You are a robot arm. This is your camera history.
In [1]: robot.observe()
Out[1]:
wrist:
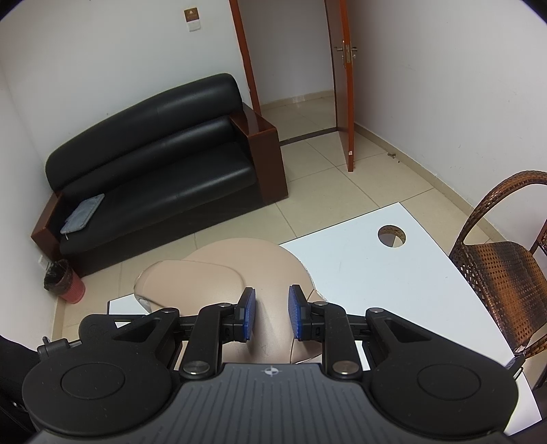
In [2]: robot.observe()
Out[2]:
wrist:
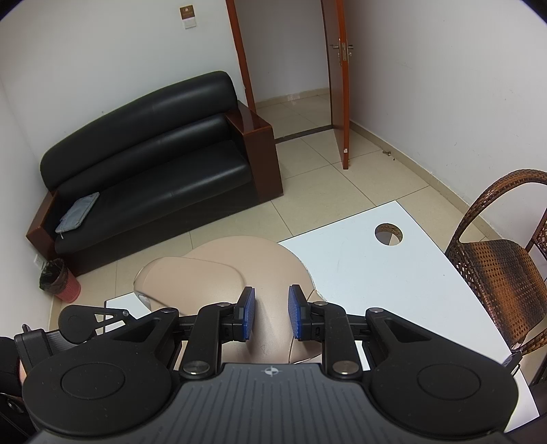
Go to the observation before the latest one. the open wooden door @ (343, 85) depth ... 5.9ft.
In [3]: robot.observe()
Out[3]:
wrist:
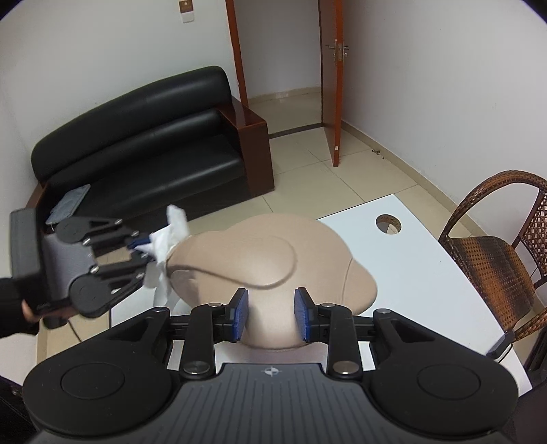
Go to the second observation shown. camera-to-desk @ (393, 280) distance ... 1.4ft.
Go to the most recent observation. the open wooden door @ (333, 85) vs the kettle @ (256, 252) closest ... The kettle.
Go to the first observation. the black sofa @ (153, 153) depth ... 5.9ft.
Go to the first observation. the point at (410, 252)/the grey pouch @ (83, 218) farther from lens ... The grey pouch @ (83, 218).
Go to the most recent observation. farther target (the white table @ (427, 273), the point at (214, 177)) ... The point at (214, 177).
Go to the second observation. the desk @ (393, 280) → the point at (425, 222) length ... 4.7ft.
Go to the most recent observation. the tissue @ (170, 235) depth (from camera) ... 0.9ft.
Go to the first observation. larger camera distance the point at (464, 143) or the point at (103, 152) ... The point at (103, 152).
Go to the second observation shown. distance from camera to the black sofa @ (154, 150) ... 5.9ft.
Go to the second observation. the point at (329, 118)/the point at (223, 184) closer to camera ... The point at (223, 184).
